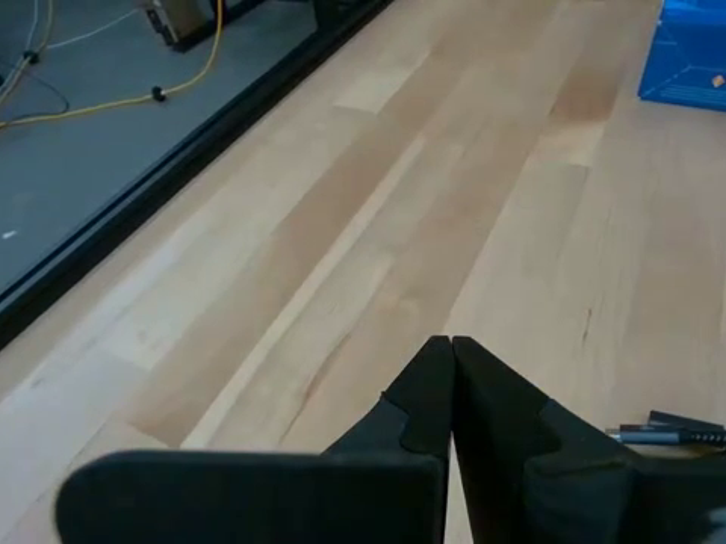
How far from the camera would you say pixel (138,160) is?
1.91m, roughly.
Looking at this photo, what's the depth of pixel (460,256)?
It's 0.31m away.
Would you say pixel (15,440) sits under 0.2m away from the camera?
No
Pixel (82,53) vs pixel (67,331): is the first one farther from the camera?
Yes
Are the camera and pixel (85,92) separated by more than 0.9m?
Yes
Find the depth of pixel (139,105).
The camera is 2.20m from pixel (139,105).
